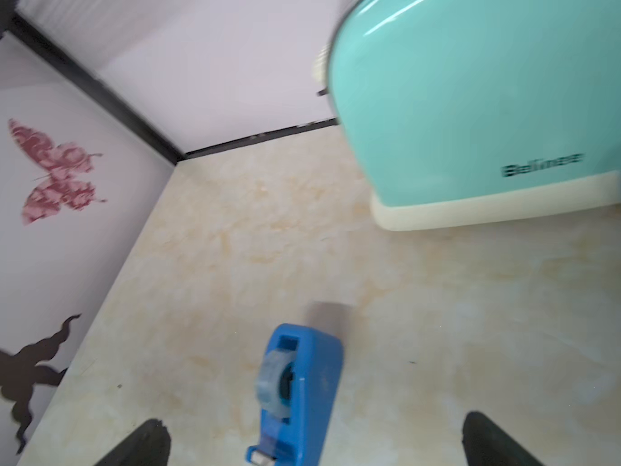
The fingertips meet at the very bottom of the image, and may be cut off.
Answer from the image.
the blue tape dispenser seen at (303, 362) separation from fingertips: 16.4 cm
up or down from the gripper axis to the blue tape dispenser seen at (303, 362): down
